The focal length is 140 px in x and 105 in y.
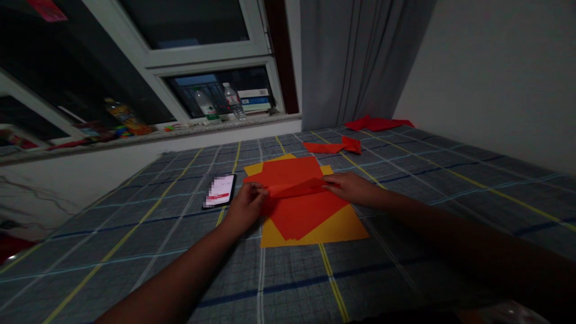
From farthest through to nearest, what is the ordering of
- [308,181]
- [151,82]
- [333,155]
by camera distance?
[151,82] → [333,155] → [308,181]

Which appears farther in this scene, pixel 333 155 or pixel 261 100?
pixel 261 100

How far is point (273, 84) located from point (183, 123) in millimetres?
592

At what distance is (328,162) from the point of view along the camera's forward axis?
20.79 inches

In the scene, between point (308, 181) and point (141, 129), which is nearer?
point (308, 181)

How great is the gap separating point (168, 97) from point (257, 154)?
24.46 inches

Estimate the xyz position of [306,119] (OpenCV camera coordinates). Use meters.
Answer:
(0.081, -0.332, 0.833)

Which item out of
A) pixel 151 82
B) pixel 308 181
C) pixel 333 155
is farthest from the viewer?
pixel 151 82

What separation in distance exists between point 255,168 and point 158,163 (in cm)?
54.4

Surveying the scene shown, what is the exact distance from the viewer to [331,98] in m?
0.740

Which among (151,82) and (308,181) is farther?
(151,82)

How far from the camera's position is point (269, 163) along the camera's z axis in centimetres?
58.4

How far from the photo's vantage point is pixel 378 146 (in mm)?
592

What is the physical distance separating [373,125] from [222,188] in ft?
2.659

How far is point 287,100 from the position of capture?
75.9cm

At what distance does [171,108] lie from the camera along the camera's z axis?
776 millimetres

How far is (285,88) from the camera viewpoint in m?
0.722

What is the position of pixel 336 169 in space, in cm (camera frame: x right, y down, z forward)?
(14.8, 3.1, 48.2)

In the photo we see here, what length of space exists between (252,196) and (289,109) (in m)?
0.679

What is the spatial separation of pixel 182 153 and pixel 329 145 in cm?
78.8

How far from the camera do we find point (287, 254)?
0.856ft

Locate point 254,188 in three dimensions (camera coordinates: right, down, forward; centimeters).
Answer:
(-9.2, 8.2, 34.7)

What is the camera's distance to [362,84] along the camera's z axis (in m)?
0.723
